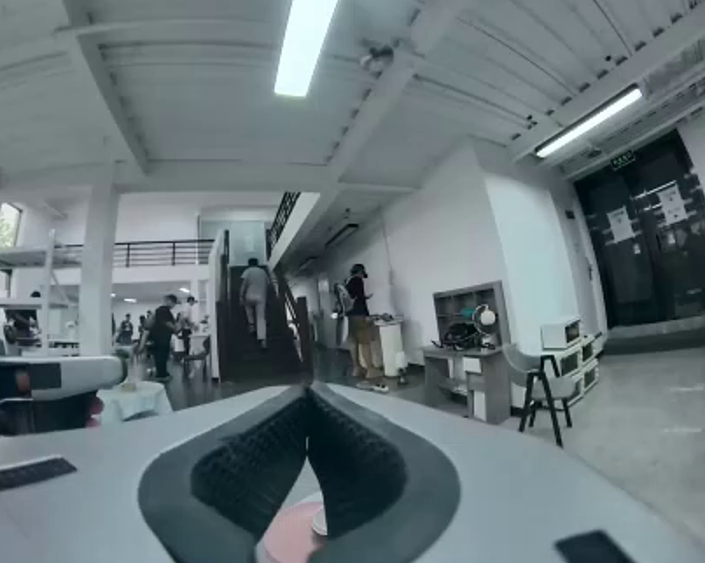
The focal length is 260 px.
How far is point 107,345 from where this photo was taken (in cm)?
192.8

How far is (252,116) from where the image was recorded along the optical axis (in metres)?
2.010

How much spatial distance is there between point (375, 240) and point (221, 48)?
3910mm

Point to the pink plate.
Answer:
(296, 537)

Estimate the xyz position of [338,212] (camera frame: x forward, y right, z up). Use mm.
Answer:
(4685, -235, 1244)

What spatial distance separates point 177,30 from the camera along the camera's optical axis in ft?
3.349

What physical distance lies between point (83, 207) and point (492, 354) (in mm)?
7356

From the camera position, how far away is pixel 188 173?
7.800 feet

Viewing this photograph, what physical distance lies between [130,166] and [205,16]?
197.8 centimetres

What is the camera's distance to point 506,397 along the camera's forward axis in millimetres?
2481

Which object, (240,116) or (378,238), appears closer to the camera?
(240,116)

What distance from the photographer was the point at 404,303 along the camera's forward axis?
164.75 inches

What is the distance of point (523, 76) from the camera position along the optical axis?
75.23 inches

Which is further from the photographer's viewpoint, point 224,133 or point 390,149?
point 390,149

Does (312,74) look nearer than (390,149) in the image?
Yes

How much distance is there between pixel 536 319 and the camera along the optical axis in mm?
2661

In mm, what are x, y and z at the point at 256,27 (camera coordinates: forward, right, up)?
(1188, -555, 1636)

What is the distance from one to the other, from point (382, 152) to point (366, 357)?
2.894 m
